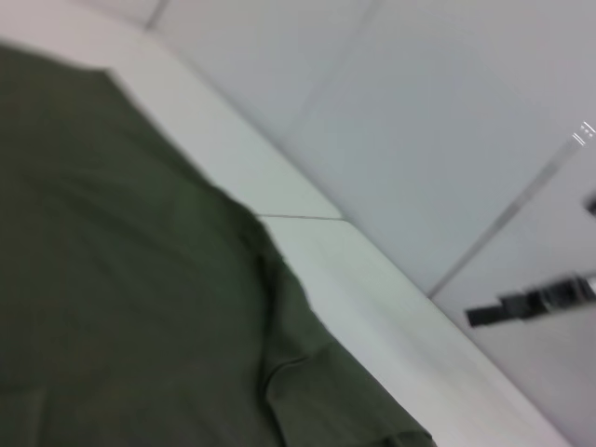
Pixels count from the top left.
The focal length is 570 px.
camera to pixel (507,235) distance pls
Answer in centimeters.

About 79.5 cm.

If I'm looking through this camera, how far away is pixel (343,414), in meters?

About 0.460 m.

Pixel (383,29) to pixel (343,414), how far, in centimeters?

About 60.4 cm.

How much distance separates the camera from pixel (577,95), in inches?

About 28.9 in.

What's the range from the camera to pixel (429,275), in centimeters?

About 85.8 cm.

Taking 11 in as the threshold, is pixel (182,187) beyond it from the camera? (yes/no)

Yes.

